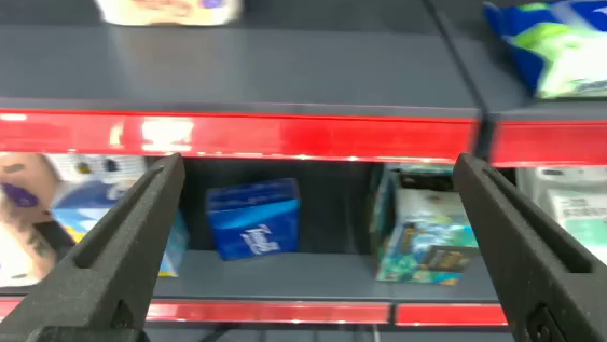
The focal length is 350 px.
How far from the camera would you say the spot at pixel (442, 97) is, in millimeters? approx. 300 millimeters
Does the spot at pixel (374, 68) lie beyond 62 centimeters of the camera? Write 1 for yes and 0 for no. 0
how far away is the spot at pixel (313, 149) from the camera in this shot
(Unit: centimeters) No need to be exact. approx. 29 centimeters
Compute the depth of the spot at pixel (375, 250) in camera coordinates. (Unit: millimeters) approx. 622 millimeters
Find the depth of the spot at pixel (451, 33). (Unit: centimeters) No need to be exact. approx. 38 centimeters
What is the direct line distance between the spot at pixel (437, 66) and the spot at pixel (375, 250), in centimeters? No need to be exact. approx. 37 centimeters
